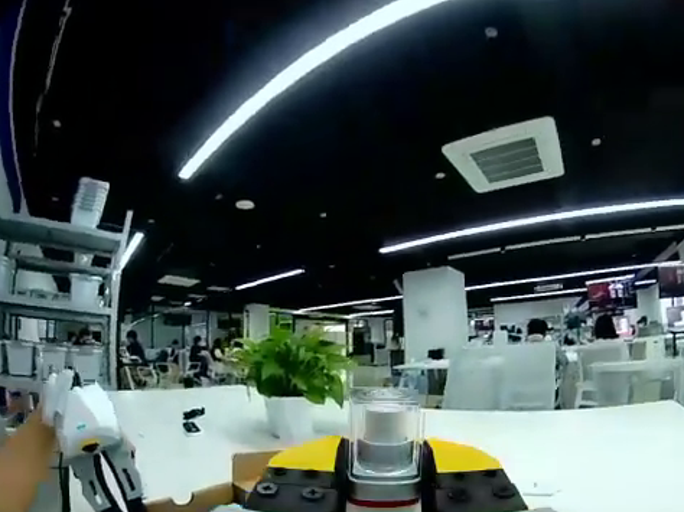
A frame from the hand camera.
Input: How broad is the green plant seen at x=286, y=365? Tell me briefly.
Output: About 17.8 cm.
